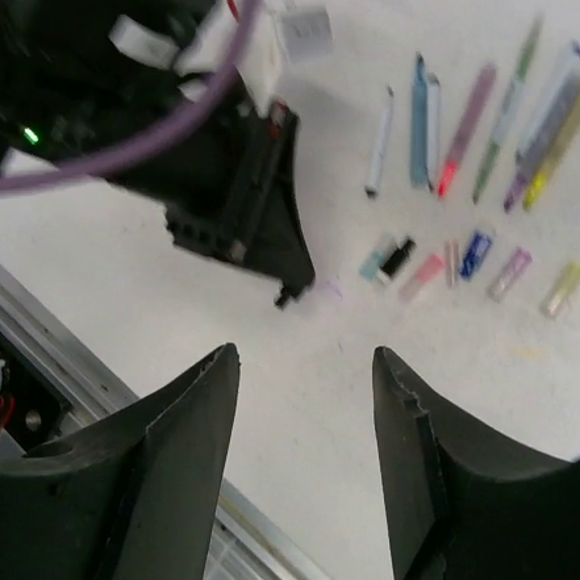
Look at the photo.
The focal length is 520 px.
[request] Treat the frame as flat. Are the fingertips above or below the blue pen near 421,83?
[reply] In the frame, the fingertips are below the blue pen near 421,83.
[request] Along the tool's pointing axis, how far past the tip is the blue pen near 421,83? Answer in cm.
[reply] Approx. 30.9 centimeters.
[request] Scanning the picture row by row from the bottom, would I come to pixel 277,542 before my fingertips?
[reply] Yes.
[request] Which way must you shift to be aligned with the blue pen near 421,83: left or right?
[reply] Right for the blue pen near 421,83.
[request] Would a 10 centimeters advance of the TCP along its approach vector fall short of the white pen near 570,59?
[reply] Yes.
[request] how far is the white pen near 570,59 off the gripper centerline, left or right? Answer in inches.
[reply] That's 7.1 inches right.
